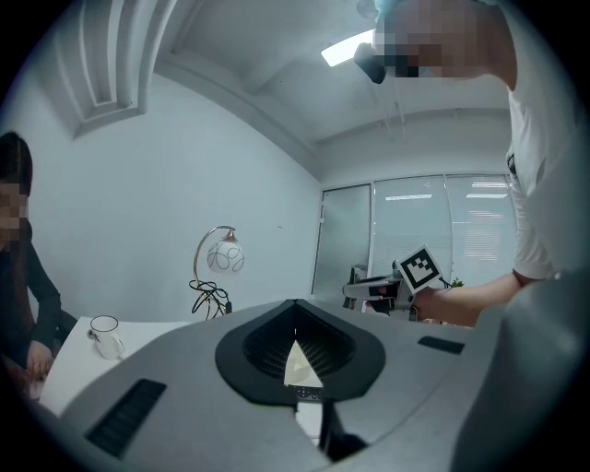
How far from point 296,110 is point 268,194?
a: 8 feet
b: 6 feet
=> b: 6 feet
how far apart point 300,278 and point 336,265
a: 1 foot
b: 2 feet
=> b: 2 feet
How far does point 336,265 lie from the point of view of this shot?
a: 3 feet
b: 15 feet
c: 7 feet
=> c: 7 feet
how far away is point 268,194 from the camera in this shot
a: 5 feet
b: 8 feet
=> a: 5 feet
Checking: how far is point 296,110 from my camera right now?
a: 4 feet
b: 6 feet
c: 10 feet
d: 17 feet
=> b: 6 feet
